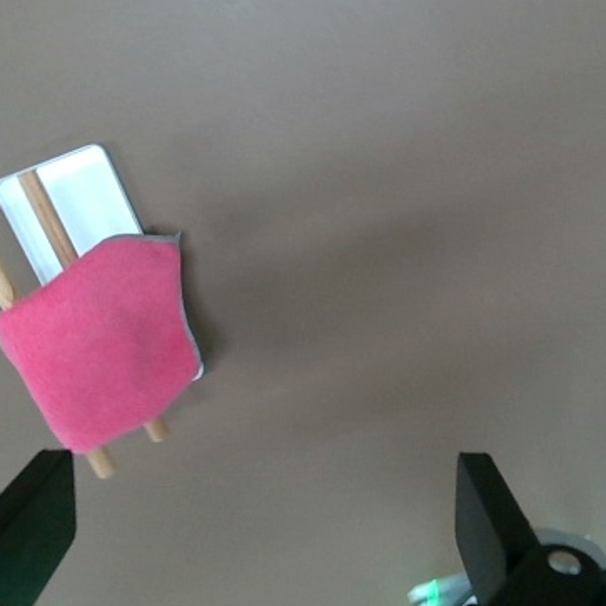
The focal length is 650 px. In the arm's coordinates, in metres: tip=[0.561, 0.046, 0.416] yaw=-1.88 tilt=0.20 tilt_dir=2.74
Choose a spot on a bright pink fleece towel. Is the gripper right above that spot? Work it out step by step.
Bright pink fleece towel: at (99, 344)
Going straight down, the gripper lands at: (306, 156)
Gap right in the image ≈ -0.158 m
Gap up in the image ≈ -0.119 m
Image right, in the arm's axes = (cos(yaw), sin(yaw)) = (cos(-1.88), sin(-1.88)) = (-0.304, -0.953)
Image up, in the arm's axes = (-sin(yaw), cos(yaw)) = (0.953, -0.304)
Move = gap right × image right + gap up × image up = -0.158 × (-0.304, -0.953) + (-0.119) × (0.953, -0.304) = (-0.065, 0.187) m
Goal = tip + move = (0.561, 0.046) + (-0.065, 0.187) = (0.496, 0.233) m
Length of the move = √((-0.065)² + 0.187²) = 0.198 m
Lined up (within 0.02 m)? 0.198 ≥ 0.02, so no
